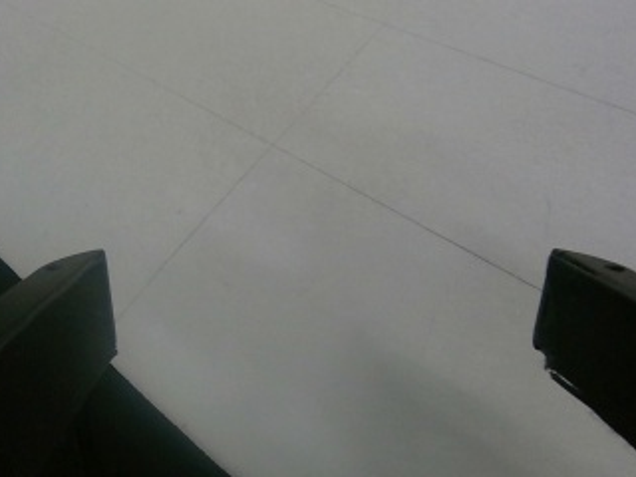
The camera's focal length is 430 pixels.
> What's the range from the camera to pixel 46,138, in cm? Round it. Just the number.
20
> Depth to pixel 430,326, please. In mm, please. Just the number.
150
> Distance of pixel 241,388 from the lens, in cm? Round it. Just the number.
14
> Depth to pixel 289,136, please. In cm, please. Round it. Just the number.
19
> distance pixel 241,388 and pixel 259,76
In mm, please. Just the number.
146
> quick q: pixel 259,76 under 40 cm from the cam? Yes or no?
yes
